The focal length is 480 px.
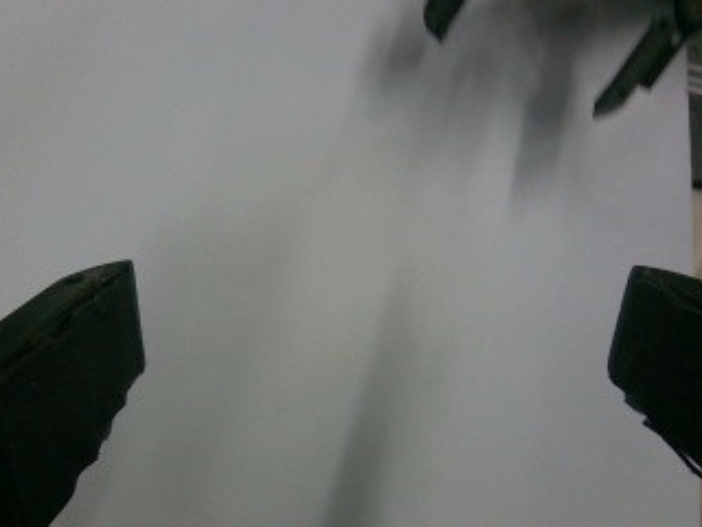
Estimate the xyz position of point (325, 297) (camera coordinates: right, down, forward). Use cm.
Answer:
(-1.2, 1.5, 21.4)

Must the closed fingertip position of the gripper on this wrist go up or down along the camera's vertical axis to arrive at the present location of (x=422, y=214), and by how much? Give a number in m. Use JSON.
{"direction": "up", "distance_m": 0.032}

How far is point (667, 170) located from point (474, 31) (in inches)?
5.30

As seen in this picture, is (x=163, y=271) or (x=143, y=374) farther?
(x=163, y=271)

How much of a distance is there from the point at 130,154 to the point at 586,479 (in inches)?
10.07

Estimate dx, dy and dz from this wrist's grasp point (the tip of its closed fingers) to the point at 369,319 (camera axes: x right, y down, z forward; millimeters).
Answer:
(3, 17, 96)

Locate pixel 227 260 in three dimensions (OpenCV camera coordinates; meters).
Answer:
(-0.058, -0.002, 0.220)

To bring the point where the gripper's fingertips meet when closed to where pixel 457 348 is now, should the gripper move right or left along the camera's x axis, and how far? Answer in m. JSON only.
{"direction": "right", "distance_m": 0.041}

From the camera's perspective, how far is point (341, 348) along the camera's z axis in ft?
0.669

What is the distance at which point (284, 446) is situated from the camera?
0.610 feet

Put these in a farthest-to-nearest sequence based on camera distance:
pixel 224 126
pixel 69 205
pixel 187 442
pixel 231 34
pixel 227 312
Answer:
pixel 231 34 → pixel 224 126 → pixel 69 205 → pixel 227 312 → pixel 187 442

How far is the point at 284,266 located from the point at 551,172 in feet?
0.479

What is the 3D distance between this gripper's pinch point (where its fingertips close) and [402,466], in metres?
0.102

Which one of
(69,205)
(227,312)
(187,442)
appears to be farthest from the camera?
(69,205)

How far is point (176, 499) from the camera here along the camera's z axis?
0.577ft

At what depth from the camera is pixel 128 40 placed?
0.279 meters

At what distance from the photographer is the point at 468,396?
198 millimetres

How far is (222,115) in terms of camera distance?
257 millimetres

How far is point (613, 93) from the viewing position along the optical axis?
0.201 metres

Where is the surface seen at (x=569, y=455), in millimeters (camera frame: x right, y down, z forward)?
(86, 76, 190)

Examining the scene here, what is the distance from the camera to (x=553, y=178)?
24.8cm

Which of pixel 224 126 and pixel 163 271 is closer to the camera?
pixel 163 271

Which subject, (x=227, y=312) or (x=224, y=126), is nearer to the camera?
(x=227, y=312)

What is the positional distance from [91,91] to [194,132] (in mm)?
69

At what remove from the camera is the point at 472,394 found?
0.198 metres

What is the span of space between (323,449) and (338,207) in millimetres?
111

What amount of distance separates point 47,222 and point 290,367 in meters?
0.140
